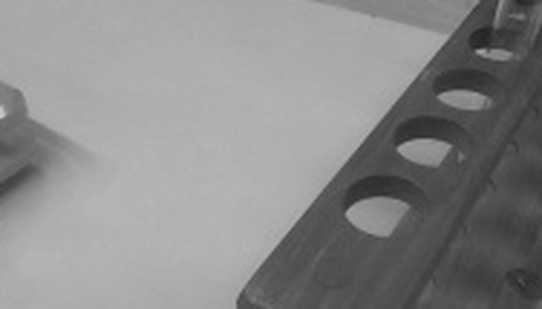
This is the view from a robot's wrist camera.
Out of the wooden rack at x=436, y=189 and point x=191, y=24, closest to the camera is the wooden rack at x=436, y=189.
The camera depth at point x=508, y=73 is 8.2 in.
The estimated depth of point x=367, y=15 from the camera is 16.4 in.
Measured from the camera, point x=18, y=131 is 11.9 in away.
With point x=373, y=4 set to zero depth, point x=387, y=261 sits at -12.5 in.
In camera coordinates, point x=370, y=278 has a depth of 5.9 in.
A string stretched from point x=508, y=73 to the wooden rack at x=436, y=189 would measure 2.4 in.
